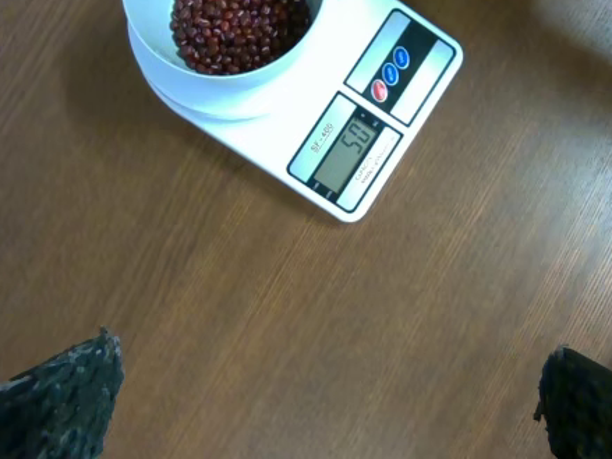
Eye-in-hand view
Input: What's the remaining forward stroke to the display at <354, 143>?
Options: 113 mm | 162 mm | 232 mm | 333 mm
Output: 232 mm
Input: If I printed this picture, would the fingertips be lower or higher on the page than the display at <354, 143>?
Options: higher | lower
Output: lower
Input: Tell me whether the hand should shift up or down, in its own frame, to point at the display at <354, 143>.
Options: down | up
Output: down
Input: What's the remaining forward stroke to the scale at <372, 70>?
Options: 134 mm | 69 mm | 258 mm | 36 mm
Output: 258 mm
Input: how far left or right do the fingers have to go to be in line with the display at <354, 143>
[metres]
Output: right: 0.012 m
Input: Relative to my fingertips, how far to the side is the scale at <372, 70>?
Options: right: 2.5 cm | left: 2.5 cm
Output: right: 2.5 cm
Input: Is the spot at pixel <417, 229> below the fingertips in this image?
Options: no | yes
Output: no
